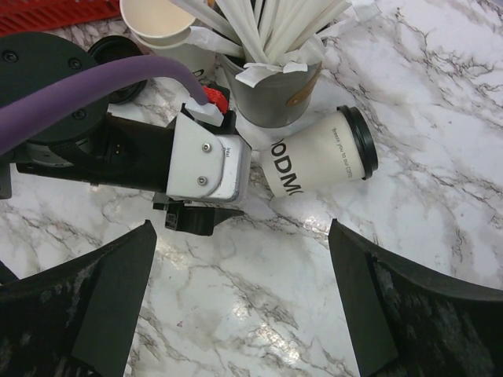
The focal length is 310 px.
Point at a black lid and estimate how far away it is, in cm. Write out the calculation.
Location: (362, 149)
Edges: (349, 108), (372, 173)
Apparent size = sqrt((372 - 349)^2 + (173 - 108)^2) = 69 px
True size: about 7.5 cm
Depth = focal length * true size / apparent size = 310 * 7.5 / 69 = 33.7 cm
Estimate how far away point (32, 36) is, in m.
0.151
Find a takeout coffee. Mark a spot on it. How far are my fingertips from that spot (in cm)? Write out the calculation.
Where the fingertips would meet: at (240, 231), depth: about 14.9 cm
Takeout coffee: at (318, 156), depth: about 33.5 cm
Forward = object depth - fingertip depth = 33.5 - 14.9 = 18.6 cm
Right of the fingertips: about 7.7 cm
Down from the fingertips: about -5.6 cm
Distance = sqrt(forward^2 + right^2 + down^2) = sqrt(18.6^2 + 7.7^2 + (-5.6)^2) = 20.9 cm
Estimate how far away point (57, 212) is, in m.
0.433
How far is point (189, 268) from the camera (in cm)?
41.1
